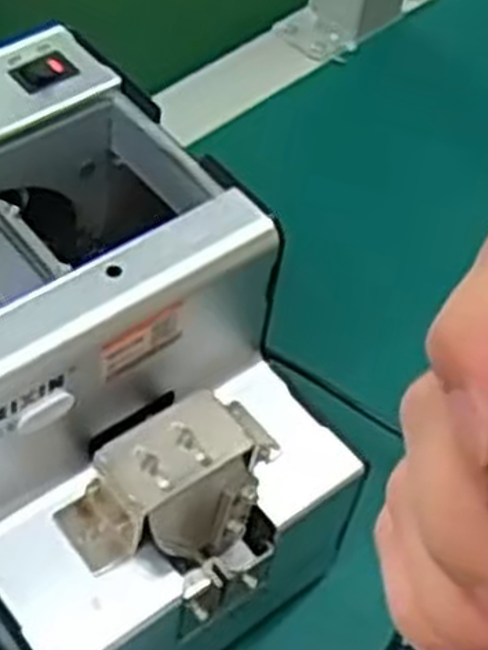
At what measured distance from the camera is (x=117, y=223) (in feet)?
1.39

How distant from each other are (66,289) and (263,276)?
0.07m

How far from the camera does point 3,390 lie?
296 millimetres

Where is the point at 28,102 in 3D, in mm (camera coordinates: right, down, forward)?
(-72, -75, 360)

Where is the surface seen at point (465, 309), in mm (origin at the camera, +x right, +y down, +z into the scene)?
(39, -3, 199)

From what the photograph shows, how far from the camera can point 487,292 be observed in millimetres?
200

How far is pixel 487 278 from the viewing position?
20.3 centimetres

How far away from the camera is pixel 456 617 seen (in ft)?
0.71

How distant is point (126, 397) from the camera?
0.36 m

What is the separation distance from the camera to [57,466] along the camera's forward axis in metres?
0.35

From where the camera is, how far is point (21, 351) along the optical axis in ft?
0.99

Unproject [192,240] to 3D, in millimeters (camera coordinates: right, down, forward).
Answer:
(-16, -26, 330)

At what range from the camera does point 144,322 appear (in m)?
0.32

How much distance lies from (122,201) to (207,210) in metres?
0.09
